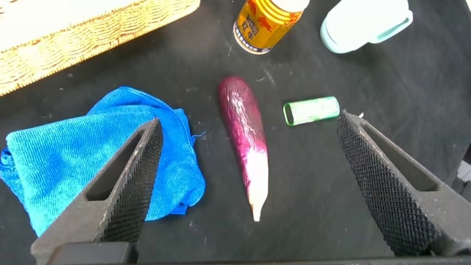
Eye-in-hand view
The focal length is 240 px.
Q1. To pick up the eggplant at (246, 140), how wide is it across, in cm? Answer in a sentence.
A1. For the eggplant at (246, 140), the width is 3.5 cm.

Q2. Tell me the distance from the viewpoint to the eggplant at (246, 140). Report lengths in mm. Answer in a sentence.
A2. From where the picture was taken, the eggplant at (246, 140) is about 269 mm away.

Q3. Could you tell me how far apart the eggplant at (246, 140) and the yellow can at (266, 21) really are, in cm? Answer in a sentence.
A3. distance from the eggplant at (246, 140) to the yellow can at (266, 21) is roughly 14.3 cm

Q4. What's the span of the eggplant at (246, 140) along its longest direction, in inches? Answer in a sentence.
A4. The overall length of the eggplant at (246, 140) works out to 5.9 in.

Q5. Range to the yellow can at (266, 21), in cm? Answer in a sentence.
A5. Measured from the camera, the yellow can at (266, 21) is 28.2 cm away.

